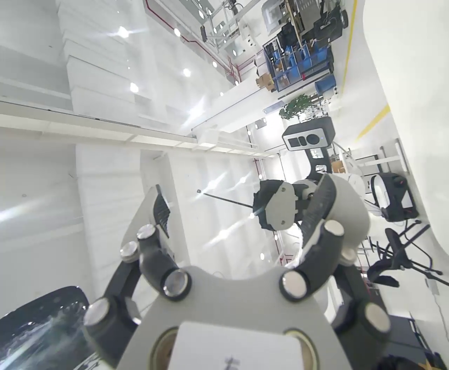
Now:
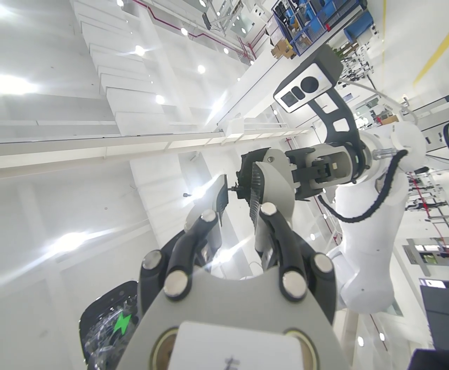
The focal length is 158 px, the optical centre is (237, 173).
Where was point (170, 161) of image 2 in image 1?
[129, 155]
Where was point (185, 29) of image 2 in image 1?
[178, 30]
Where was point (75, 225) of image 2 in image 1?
out of view
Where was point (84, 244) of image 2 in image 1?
out of view
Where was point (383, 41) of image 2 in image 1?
[341, 100]
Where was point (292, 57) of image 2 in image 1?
[272, 91]
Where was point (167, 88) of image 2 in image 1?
[145, 79]
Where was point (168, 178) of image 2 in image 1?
[122, 174]
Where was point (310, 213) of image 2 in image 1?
[263, 234]
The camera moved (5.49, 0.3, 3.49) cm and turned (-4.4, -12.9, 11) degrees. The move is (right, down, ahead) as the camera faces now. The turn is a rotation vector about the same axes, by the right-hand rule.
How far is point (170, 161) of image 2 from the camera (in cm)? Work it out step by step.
In image 1: (129, 155)
Lens distortion: small
Corrected for the turn = (129, 155) rotated by (4.4, 12.9, -11) degrees = (172, 161)
Shift in x = 172 - 170 = 2 px, too small to triangulate
Depth by eye ≈ 532.1 cm
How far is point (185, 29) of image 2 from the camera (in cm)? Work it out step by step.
In image 1: (178, 30)
Lens distortion: small
Corrected for the turn = (178, 30) rotated by (4.4, 12.9, -11) degrees = (187, 30)
Shift in x = 187 - 185 = 2 px, too small to triangulate
Depth by eye ≈ 554.7 cm
